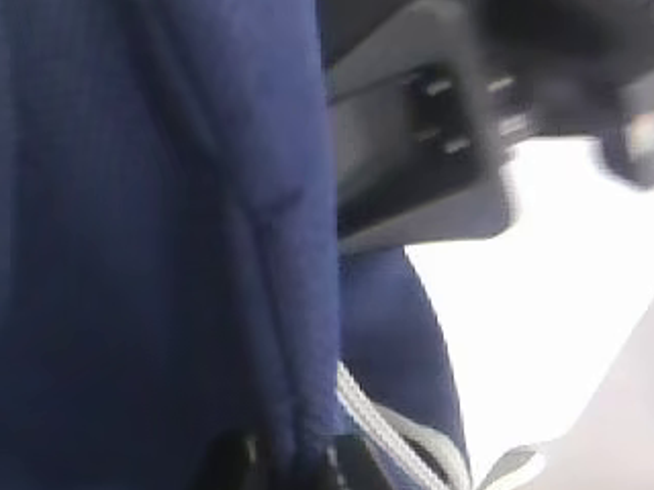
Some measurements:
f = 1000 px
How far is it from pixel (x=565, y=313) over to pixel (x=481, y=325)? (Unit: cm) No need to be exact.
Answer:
7 centimetres
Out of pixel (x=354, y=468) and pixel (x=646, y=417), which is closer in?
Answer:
Pixel (x=354, y=468)
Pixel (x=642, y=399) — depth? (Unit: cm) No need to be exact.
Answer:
128 centimetres
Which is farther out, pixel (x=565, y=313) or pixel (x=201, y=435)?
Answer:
Pixel (x=565, y=313)
